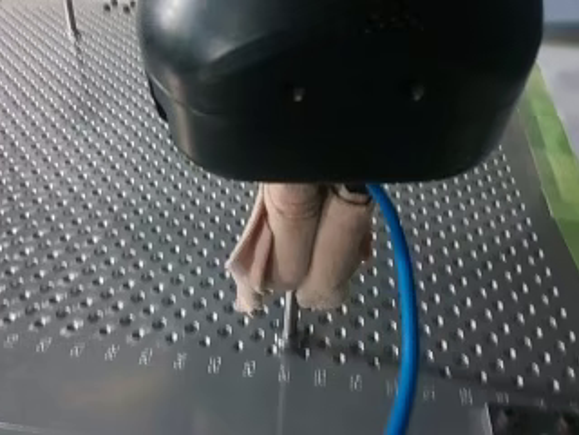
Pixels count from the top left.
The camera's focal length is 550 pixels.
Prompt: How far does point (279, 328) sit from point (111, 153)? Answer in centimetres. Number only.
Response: 25.1

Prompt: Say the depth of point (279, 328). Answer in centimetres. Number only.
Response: 33.1

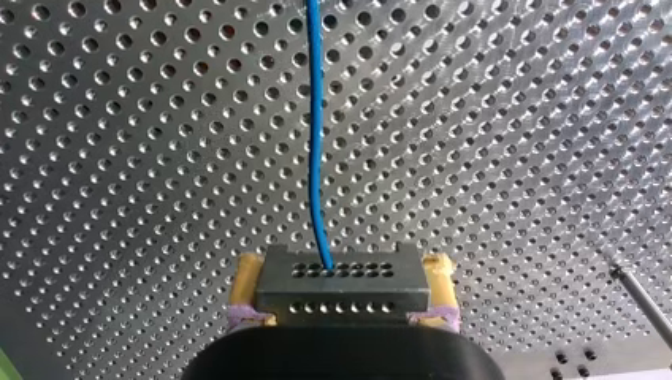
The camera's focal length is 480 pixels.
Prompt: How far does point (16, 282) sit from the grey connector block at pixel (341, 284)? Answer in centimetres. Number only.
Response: 37.6

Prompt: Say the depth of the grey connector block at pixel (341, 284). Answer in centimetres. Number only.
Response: 11.2

